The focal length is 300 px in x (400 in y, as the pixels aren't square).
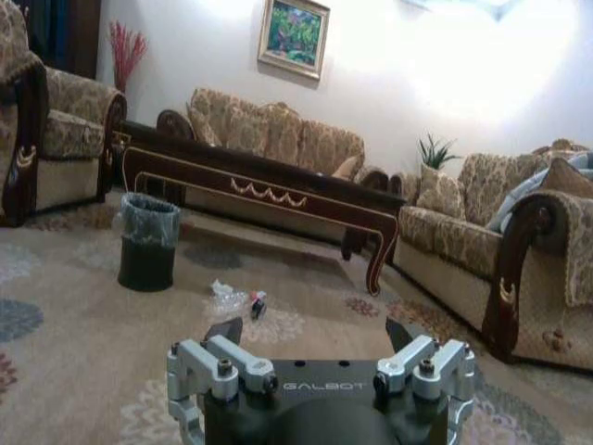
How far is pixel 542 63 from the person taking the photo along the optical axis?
3068 millimetres

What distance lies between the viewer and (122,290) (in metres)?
1.199

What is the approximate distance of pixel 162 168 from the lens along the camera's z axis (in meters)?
1.673

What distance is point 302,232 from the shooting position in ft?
9.756

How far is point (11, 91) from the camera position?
4.412ft

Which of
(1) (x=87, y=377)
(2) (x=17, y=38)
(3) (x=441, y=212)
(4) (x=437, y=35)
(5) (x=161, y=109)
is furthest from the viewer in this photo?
(4) (x=437, y=35)

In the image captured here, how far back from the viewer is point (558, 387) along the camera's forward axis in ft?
4.449

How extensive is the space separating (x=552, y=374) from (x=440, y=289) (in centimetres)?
65.6

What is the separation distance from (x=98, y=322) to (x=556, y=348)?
1.816 metres

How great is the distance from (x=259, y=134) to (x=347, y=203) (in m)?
1.731

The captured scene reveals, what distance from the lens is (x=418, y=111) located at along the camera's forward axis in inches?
151.41

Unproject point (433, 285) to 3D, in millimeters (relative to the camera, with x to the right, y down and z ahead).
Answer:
(922, 305, 2090)

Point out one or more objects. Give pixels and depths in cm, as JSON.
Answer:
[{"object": "small black trash bin", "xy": [149, 241], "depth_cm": 120.5}]

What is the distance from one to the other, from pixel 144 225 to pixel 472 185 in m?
2.603

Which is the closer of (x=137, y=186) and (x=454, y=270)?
(x=137, y=186)

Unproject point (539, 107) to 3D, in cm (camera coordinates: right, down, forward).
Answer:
(240.1, -90.6, 300.4)

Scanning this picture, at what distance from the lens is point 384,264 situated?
8.939ft
